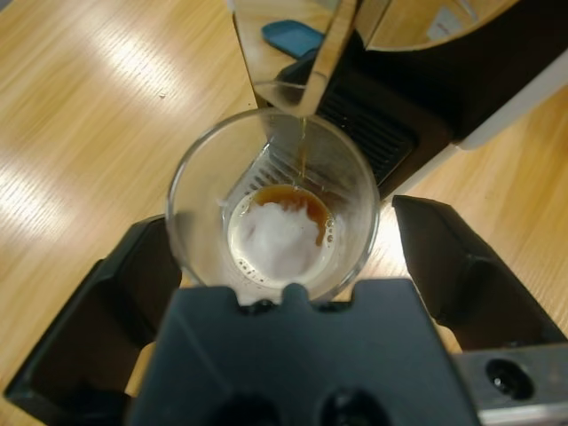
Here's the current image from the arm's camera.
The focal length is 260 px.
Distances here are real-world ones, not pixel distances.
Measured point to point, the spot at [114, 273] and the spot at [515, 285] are 10.7 centimeters apart.
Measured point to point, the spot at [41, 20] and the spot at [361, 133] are 33.9 centimeters apart.
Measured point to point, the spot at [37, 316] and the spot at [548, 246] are 37.7 centimeters apart.
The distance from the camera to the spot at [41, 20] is 23.5 centimeters.
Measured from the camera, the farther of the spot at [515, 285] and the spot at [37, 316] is the spot at [37, 316].
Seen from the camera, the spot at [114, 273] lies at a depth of 7.3 centimeters.
